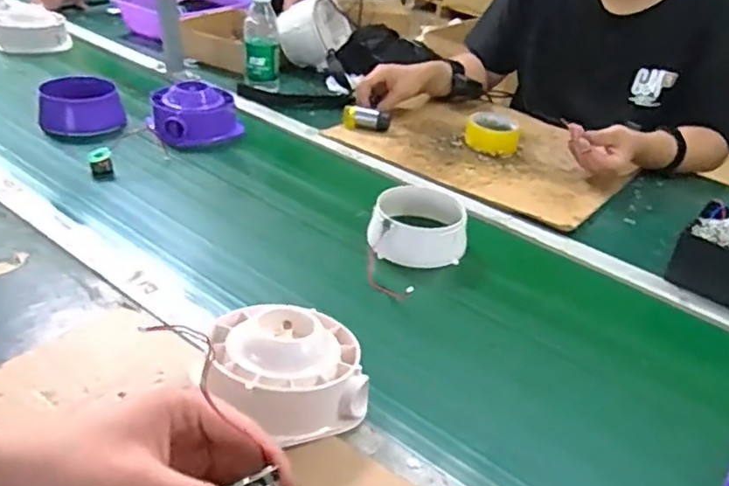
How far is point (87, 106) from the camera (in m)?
0.94
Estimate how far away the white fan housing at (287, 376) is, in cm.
52.7
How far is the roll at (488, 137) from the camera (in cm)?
108.2
